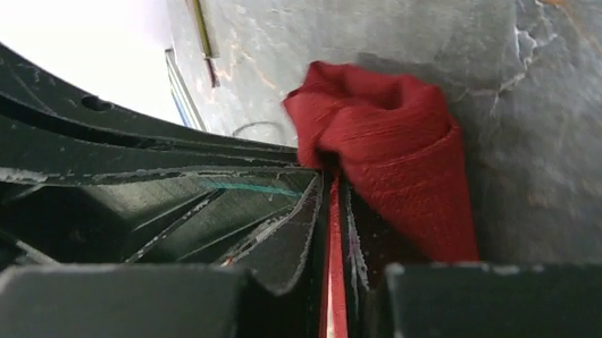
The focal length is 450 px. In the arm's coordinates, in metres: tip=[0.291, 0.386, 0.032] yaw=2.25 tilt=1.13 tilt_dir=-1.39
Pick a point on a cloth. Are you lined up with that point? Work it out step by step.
Cloth: pixel (386, 128)
Where the gripper would land if lowered vertically: (384, 171)
Offset right in the image ≈ 0.036 m
Offset up in the image ≈ 0.037 m
Image right, in the arm's axes = (cos(yaw), sin(yaw)) = (cos(2.25), sin(2.25)) = (-0.628, 0.778)
Image up, in the arm's axes = (-sin(yaw), cos(yaw)) = (-0.778, -0.628)
Move = offset right × image right + offset up × image up = 0.036 × (-0.628, 0.778) + 0.037 × (-0.778, -0.628) = (-0.051, 0.005) m
Target = tip + move = (0.291, 0.386) + (-0.051, 0.005) = (0.240, 0.391) m
Length of the move = √((-0.051)² + 0.005²) = 0.051 m
Lined up (within 0.02 m)? 0.051 ≥ 0.02, so no
